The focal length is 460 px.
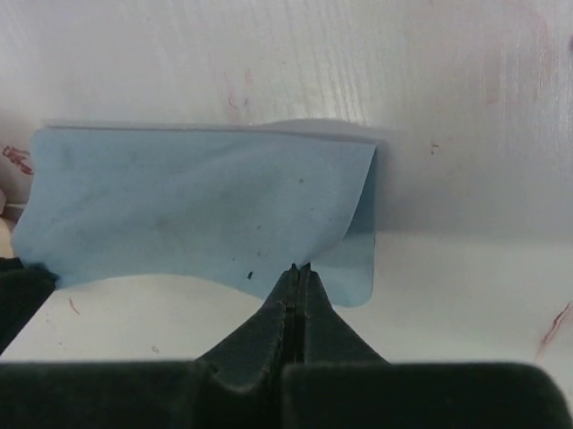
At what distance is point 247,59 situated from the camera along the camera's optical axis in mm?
144

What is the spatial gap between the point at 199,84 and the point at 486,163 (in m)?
0.095

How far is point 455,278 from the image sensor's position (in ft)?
0.519

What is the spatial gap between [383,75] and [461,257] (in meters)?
0.067

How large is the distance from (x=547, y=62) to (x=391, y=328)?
112 mm

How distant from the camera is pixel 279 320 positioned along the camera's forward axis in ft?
0.327

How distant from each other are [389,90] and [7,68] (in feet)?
0.486

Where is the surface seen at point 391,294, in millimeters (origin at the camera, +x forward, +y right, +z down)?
(173, 40, 31)

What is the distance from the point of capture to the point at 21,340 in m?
0.308

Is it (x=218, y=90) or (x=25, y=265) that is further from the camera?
(x=25, y=265)

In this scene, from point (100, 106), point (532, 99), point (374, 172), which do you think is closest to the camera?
point (532, 99)

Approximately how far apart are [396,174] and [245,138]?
0.052 m

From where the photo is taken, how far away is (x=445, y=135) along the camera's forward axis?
0.133 meters

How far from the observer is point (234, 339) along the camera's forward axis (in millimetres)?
92

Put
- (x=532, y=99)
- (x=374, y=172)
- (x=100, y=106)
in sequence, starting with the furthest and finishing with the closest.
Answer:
(x=100, y=106)
(x=374, y=172)
(x=532, y=99)

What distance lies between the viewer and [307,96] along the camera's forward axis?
0.471 ft

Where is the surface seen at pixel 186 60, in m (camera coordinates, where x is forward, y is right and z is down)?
(0.153, -0.032, -0.050)

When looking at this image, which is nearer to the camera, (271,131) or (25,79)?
(271,131)

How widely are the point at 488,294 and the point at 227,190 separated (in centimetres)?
9.9

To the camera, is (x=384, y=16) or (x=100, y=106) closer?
(x=384, y=16)

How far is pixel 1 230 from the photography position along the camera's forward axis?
233 millimetres

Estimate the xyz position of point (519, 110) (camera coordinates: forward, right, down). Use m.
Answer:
(0.122, 0.064, -0.029)

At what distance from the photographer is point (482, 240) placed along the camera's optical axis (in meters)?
0.146
